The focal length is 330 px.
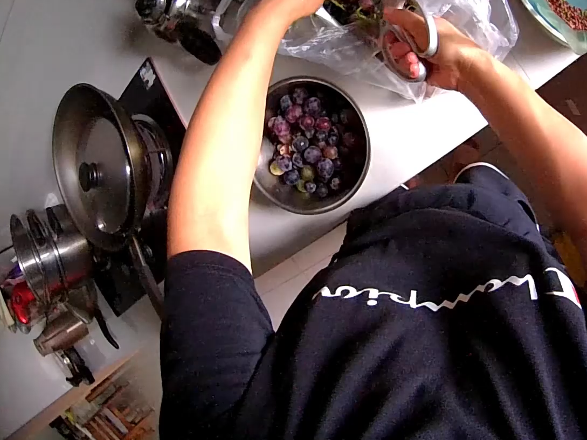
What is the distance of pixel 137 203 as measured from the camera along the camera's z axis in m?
0.533

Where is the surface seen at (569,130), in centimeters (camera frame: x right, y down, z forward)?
(23.5, -7.0, 20.6)

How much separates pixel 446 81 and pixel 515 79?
2.79 inches

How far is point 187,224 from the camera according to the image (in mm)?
244

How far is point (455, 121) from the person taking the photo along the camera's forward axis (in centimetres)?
42.8

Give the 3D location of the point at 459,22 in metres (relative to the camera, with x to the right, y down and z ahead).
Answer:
(0.173, -0.213, 0.279)

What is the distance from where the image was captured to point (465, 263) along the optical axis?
254 mm

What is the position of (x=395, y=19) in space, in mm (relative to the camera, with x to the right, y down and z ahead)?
(97, -201, 279)

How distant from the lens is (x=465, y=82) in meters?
0.263

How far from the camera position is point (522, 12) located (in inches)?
12.68

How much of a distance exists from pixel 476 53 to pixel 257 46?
0.657 ft

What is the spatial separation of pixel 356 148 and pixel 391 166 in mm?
67

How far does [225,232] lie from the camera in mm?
255

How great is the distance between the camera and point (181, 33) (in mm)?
461

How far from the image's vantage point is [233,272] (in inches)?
9.56
